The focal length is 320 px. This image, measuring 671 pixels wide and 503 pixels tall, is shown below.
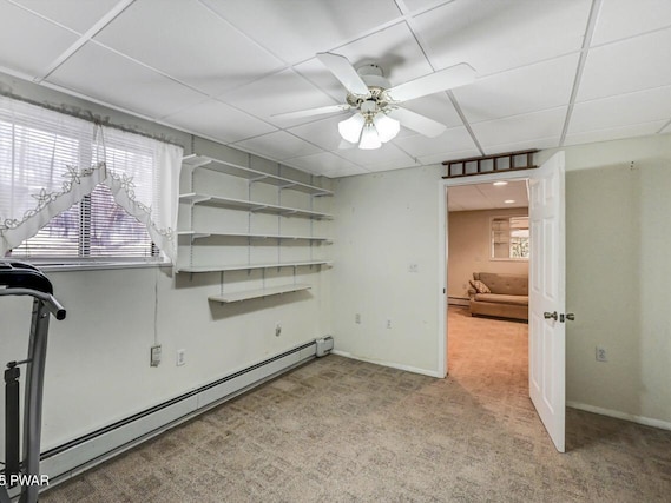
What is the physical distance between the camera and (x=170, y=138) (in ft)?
8.26

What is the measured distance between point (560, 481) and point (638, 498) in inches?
14.8

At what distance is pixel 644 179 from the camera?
2566 millimetres

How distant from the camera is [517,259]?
7255mm

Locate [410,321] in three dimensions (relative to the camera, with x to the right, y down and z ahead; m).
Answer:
(0.87, 0.80, 3.68)

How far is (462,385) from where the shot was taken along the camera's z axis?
3.24 meters

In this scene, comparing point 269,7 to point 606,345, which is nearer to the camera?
point 269,7

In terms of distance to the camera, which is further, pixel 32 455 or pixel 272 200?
pixel 272 200

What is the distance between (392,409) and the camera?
9.12ft

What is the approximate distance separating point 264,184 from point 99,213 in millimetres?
1531

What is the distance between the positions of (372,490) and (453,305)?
21.3 feet

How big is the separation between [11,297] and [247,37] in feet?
6.22

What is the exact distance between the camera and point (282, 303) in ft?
11.9

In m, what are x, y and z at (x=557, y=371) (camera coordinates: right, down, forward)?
(1.57, 0.85, 2.25)

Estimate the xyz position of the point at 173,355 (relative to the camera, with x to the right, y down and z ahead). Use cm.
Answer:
(-128, 82, 258)

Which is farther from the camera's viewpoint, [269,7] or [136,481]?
[136,481]

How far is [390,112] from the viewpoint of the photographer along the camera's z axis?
1.80 m

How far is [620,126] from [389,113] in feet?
6.25

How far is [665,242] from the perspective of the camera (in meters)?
2.49

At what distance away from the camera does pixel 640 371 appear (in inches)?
101

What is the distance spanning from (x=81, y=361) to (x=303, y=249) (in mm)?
2342

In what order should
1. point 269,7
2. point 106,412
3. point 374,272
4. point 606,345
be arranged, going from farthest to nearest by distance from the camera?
point 374,272
point 606,345
point 106,412
point 269,7

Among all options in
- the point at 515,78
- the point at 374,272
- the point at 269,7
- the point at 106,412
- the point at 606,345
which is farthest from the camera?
the point at 374,272
